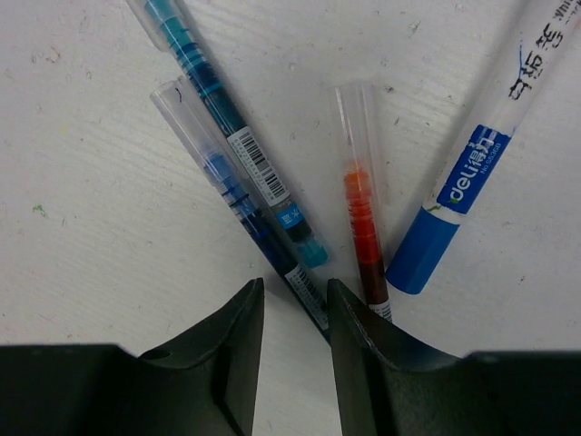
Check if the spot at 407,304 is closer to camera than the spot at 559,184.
no

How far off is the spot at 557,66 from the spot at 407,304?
Somewhere around 99 mm.

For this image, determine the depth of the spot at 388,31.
Depth: 116 mm.

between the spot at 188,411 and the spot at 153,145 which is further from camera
The spot at 153,145 is deeper.

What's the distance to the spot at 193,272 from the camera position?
I'd say 159 mm.

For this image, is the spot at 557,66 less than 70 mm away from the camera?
no

